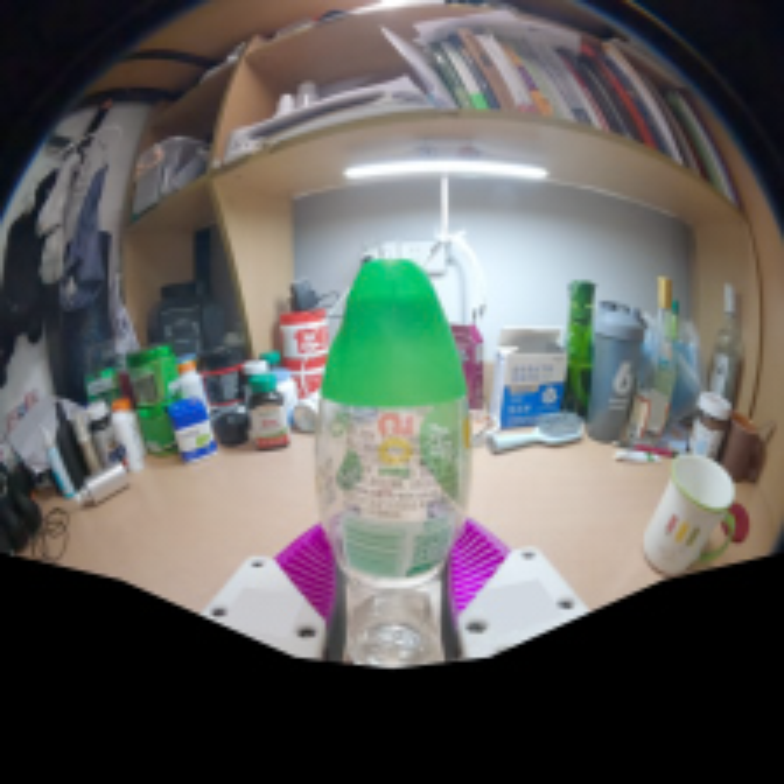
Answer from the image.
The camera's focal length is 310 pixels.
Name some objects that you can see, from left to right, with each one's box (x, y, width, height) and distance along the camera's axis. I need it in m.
- blue and white container: [168, 399, 49, 63], 0.370 m
- blue and white box: [490, 326, 77, 104], 0.456 m
- green glass bottle: [564, 280, 31, 136], 0.428 m
- gray shaker bottle: [588, 301, 56, 140], 0.346 m

